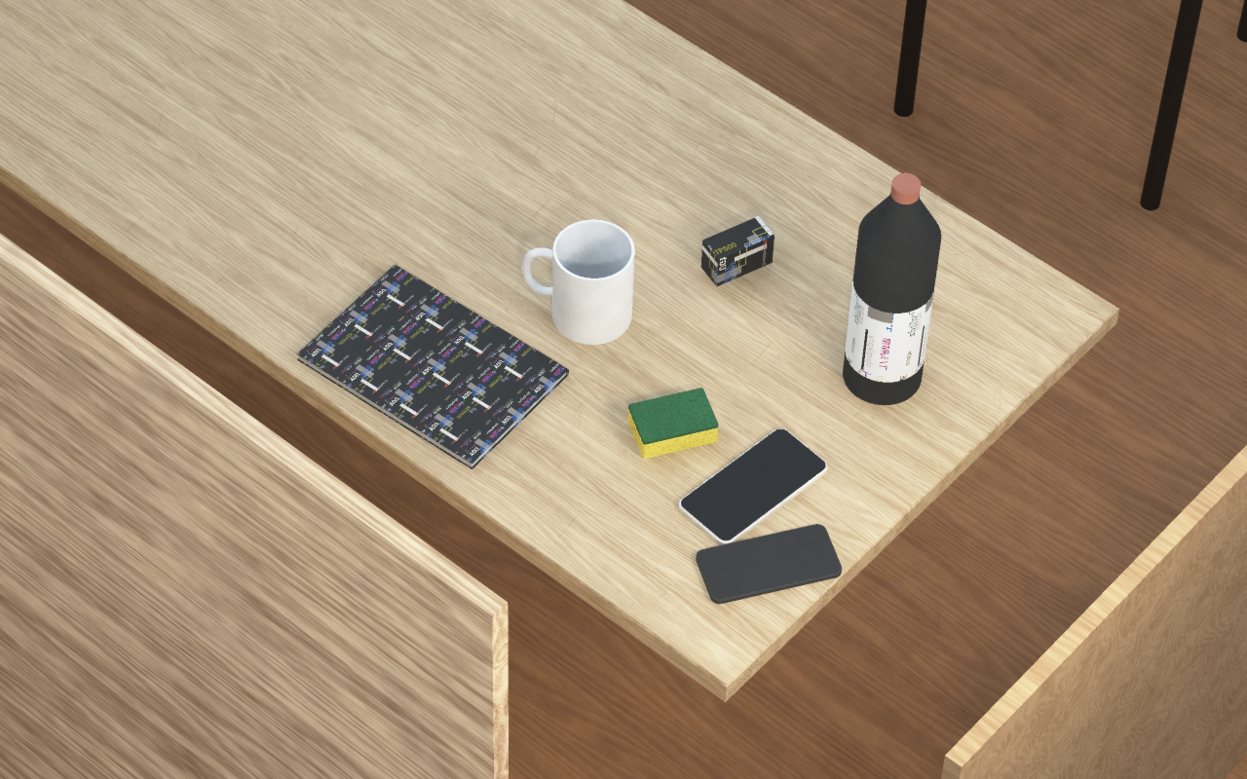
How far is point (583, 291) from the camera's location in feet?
12.41

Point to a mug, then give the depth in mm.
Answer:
(588, 280), 3767 mm

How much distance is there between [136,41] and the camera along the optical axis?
413.5cm

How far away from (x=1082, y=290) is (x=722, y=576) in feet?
1.93

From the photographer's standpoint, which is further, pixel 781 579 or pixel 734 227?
pixel 734 227

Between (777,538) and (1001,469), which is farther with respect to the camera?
(1001,469)

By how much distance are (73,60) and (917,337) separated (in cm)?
109.7

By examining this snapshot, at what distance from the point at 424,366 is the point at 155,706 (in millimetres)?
481

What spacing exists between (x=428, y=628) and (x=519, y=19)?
1.28 metres

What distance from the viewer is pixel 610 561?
144.03 inches

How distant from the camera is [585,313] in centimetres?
380.8

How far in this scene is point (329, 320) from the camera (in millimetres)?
3862

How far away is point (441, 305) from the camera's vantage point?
3867 mm

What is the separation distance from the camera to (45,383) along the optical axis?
10.943 ft

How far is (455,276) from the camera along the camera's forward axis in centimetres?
390.9

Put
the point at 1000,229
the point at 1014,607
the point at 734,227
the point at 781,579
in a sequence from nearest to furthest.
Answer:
1. the point at 781,579
2. the point at 734,227
3. the point at 1014,607
4. the point at 1000,229

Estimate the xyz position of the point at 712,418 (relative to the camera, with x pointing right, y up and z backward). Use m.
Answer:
(0.097, -0.031, -3.745)

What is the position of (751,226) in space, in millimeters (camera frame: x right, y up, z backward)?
(145, 184, -3903)
